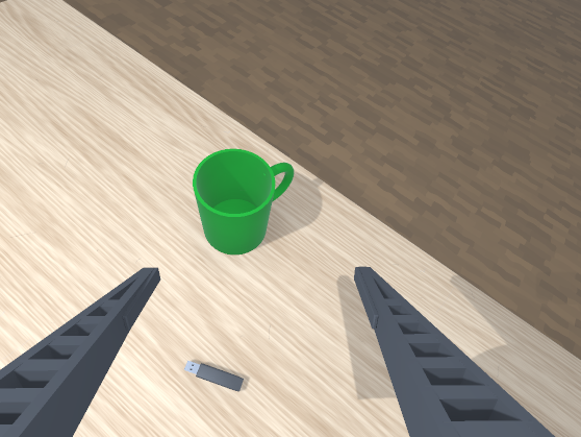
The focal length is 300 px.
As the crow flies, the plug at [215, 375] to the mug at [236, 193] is 7.3 inches.
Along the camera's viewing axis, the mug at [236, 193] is 13.4 inches out.
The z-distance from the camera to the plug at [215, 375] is 10.3 inches.
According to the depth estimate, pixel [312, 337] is 11.8 inches from the camera.
